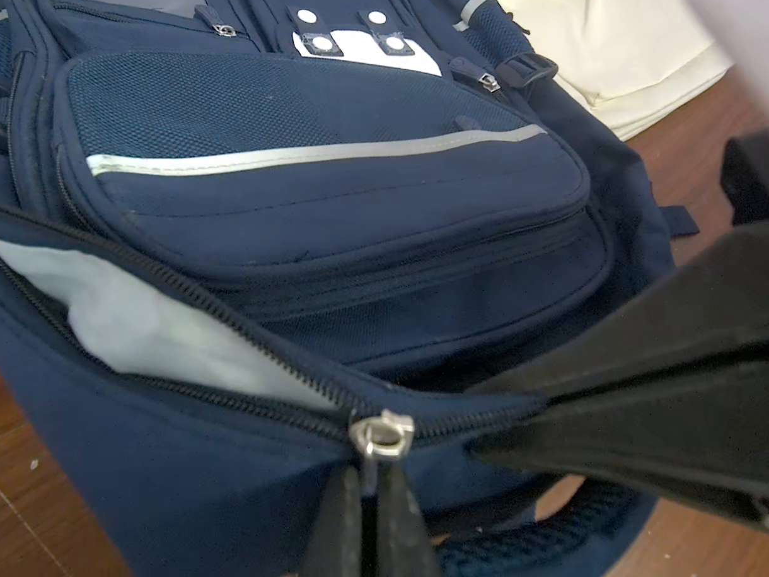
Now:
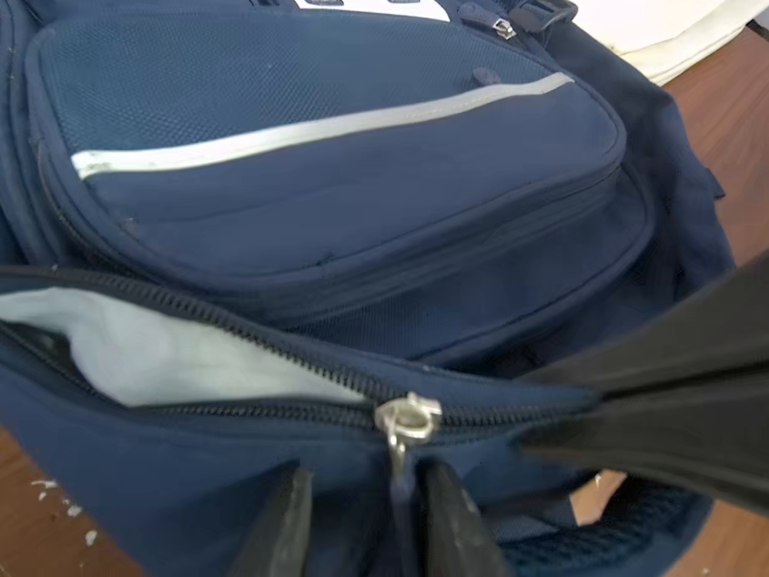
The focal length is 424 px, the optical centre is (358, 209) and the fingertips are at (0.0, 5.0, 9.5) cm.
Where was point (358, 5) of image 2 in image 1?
[356, 57]
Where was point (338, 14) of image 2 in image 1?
[337, 63]
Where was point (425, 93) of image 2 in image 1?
[409, 133]
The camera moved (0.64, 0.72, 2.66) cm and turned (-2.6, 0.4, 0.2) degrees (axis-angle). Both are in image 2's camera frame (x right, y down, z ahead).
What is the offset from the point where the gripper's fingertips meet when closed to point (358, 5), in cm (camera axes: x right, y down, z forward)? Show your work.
Match in image 1: (356, 57)
Lens distortion: small
Corrected for the turn = (356, 57) rotated by (2.6, -0.4, -0.2) degrees = (352, 35)
Disparity in y = 35 - 5 = 30 px
Pixels from centre = 35 - 209 = -174 px
Depth = (focal length × move down - pixels from centre × move ahead) / disparity = (424 × 0.72 - (-174) × 2.66) / 30 = (305.28 - (-462.84)) / 30 = 768.12 / 30 = 25.6 cm
Right of the camera ≈ 0.0 cm
Down from the camera ≈ -11.6 cm
Offset = (right, down, depth) - fingertips = (0.0, -11.6, 25.6) - (0.0, 5.0, 9.5) = (0.0, -16.6, 16.1) cm
Between the fingers? no
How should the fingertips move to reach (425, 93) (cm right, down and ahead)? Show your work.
Match in image 1: (409, 133)
Lens distortion: small, but non-square pixels can throw off triangulation
Depth ≈ 18.7 cm
Right of the camera ≈ 3.0 cm
Down from the camera ≈ -4.8 cm
Offset = (right, down, depth) - fingertips = (3.0, -4.8, 18.7) - (0.0, 5.0, 9.5) = (3.0, -9.8, 9.2) cm
Between the fingers? no
